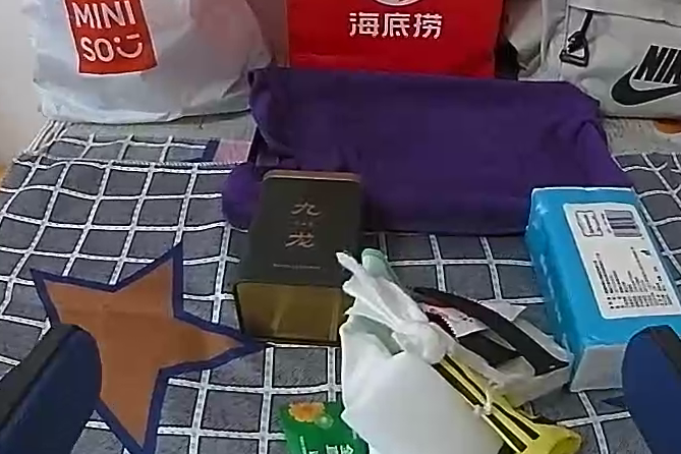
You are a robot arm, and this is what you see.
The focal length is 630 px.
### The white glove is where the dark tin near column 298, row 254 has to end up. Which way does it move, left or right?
right

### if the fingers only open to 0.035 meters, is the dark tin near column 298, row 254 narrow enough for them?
Nope

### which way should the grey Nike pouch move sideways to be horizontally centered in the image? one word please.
left

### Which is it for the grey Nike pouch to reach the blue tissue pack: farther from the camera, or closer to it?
closer

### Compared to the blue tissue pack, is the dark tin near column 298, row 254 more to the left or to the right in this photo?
left

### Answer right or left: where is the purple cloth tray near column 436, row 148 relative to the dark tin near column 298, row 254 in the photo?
right

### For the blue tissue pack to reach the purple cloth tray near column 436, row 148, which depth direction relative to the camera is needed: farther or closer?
farther

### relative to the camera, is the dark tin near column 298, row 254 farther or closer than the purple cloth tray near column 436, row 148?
closer

